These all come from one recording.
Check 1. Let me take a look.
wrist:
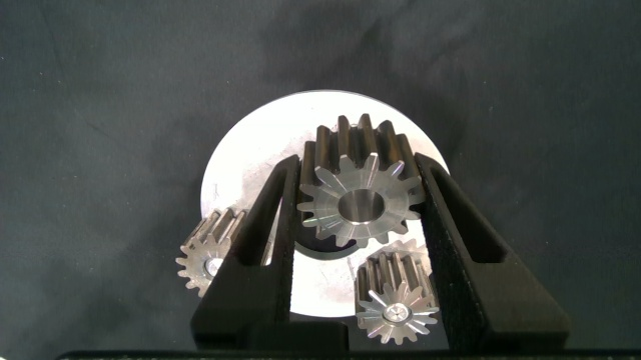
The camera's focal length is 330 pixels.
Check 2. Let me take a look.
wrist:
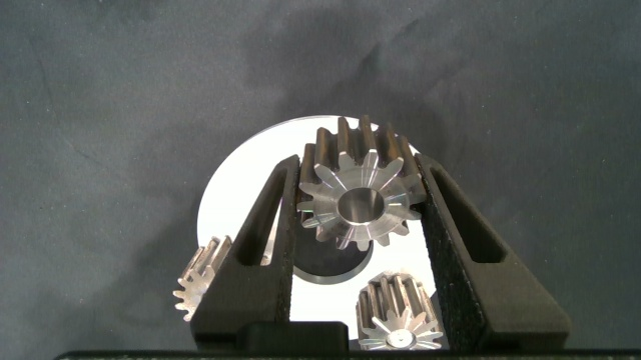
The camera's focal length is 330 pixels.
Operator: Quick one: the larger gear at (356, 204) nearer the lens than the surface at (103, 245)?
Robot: yep
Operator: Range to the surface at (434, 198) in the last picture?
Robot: 9.4cm
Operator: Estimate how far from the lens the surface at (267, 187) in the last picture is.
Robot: 10.1cm
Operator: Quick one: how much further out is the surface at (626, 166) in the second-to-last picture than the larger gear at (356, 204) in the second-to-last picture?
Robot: 5.2cm
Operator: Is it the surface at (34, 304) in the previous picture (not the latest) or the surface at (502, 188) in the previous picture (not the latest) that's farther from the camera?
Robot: the surface at (34, 304) in the previous picture (not the latest)
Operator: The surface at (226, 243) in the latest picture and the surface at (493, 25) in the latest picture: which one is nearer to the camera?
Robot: the surface at (493, 25) in the latest picture
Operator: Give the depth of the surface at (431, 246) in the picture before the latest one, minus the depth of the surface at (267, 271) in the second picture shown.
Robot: 2.4cm
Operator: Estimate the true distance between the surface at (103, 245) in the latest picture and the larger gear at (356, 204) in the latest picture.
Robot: 15.9cm
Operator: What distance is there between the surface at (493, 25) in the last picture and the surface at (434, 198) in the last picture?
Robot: 9.5cm
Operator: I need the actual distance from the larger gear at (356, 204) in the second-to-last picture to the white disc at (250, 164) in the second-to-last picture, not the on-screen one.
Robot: 7.7cm
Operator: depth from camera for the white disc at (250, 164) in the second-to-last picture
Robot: 16.7cm
